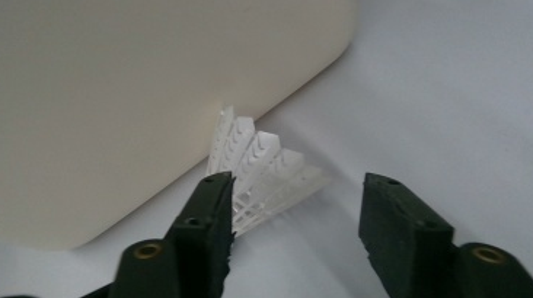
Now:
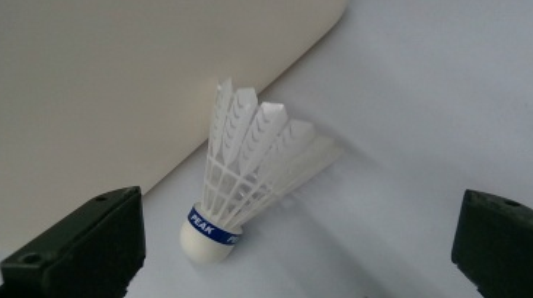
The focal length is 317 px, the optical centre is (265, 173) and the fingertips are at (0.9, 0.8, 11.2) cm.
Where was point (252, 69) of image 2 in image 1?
[253, 96]
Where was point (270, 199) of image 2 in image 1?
[261, 218]
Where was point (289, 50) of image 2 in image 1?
[290, 80]
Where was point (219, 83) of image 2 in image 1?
[222, 109]
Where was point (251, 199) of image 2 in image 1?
[243, 216]
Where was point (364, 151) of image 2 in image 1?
[352, 180]
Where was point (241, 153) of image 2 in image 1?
[236, 174]
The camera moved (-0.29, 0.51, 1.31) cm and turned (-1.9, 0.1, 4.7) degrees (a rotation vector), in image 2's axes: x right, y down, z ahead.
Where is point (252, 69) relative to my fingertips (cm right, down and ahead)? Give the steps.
Same point in image 1: (253, 96)
Lens distortion: small
With the camera's turn undone = (253, 96) rotated by (1.9, -0.1, -4.7) degrees = (246, 86)
Disparity in y = 86 - 69 = 17 px
Pixels from centre = 86 - 173 = -87 px
Depth = (focal length * move down - pixels from centre * move ahead) / disparity = (317 * 0.51 - (-87) * 1.31) / 17 = (161.67 - (-113.97)) / 17 = 275.64 / 17 = 16.2 cm
Right of the camera = (x - centre x) * depth / focal length = (252 - 265) * 16.2 / 317 = -0.7 cm
Down from the camera = (y - centre y) * depth / focal length = (69 - 173) * 16.2 / 317 = -5.3 cm
Offset = (right, down, depth) - fingertips = (-0.7, -5.3, 16.2) - (0.9, 0.8, 11.2) = (-1.6, -6.1, 5.0) cm
Between the fingers? no
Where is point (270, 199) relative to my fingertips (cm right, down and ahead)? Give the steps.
Same point in image 1: (261, 218)
Lens distortion: small
With the camera's turn undone = (261, 218) rotated by (1.9, -0.1, -4.7) degrees = (264, 208)
Disparity in y = 208 - 199 = 9 px, too small to triangulate
Estimated depth ~ 14.7 cm
Right of the camera = (x - centre x) * depth / focal length = (270 - 265) * 14.7 / 317 = 0.2 cm
Down from the camera = (y - centre y) * depth / focal length = (199 - 173) * 14.7 / 317 = 1.2 cm
Offset = (right, down, depth) - fingertips = (0.2, 1.2, 14.7) - (0.9, 0.8, 11.2) = (-0.7, 0.4, 3.5) cm
Between the fingers? no
